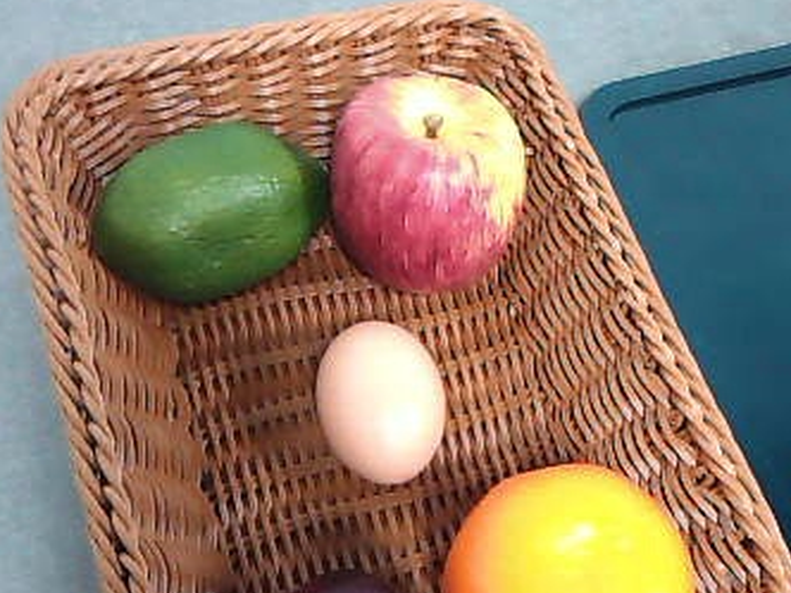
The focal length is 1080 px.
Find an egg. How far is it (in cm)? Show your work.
Pixel: (380, 391)
Edges: (380, 322), (380, 482)
Span in the image = 482 - 322 = 160 px
Actual span: about 5.7 cm
Depth = focal length * actual span / span in the image = 1080 * 5.7 / 160 = 38.5 cm
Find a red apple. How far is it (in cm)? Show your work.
Pixel: (427, 146)
Edges: (428, 75), (428, 289)
Span in the image = 289 - 75 = 214 px
Actual span: about 7.6 cm
Depth = focal length * actual span / span in the image = 1080 * 7.6 / 214 = 38.4 cm
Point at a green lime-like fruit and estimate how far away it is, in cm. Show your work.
Pixel: (215, 206)
Edges: (105, 263), (314, 159)
Span in the image = sqrt((314 - 105)^2 + (263 - 159)^2) = 233 px
Actual span: about 8.2 cm
Depth = focal length * actual span / span in the image = 1080 * 8.2 / 233 = 38.0 cm
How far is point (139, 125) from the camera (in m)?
0.401
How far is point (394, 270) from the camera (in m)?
0.390
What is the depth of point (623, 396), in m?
0.378
